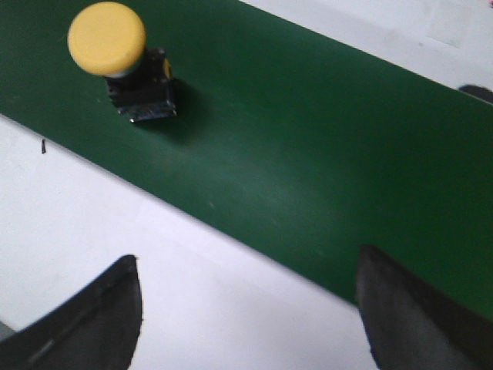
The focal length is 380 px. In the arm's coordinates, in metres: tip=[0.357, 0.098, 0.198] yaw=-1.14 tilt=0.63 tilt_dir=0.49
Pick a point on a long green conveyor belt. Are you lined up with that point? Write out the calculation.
Long green conveyor belt: at (306, 146)
Where the gripper would land, going straight down: (263, 280)
Error right in the picture ≈ 0.032 m
Error up in the picture ≈ 0.083 m
Picture right, in the arm's axes = (cos(yaw), sin(yaw)) = (cos(-1.14), sin(-1.14)) = (0.418, -0.909)
Picture up, in the arm's axes = (-sin(yaw), cos(yaw)) = (0.909, 0.418)
Move = error right × picture right + error up × picture up = 0.032 × (0.418, -0.909) + 0.083 × (0.909, 0.418) = (0.089, 0.006) m
Goal = tip + move = (0.357, 0.098) + (0.089, 0.006) = (0.446, 0.104) m
Length of the move = √(0.089² + 0.006²) = 0.089 m
Lined up (within 0.02 m)? 0.089 ≥ 0.02, so no
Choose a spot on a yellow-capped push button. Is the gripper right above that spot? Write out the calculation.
Yellow-capped push button: at (106, 34)
Where the gripper would land, going straight down: (263, 280)
Error right in the picture ≈ -0.074 m
Error up in the picture ≈ 0.122 m
Picture right, in the arm's axes = (cos(yaw), sin(yaw)) = (cos(-1.14), sin(-1.14)) = (0.418, -0.909)
Picture up, in the arm's axes = (-sin(yaw), cos(yaw)) = (0.909, 0.418)
Move = error right × picture right + error up × picture up = -0.074 × (0.418, -0.909) + 0.122 × (0.909, 0.418) = (0.080, 0.118) m
Goal = tip + move = (0.357, 0.098) + (0.080, 0.118) = (0.437, 0.216) m
Length of the move = √(0.080² + 0.118²) = 0.143 m
Lined up (within 0.02 m)? 0.143 ≥ 0.02, so no
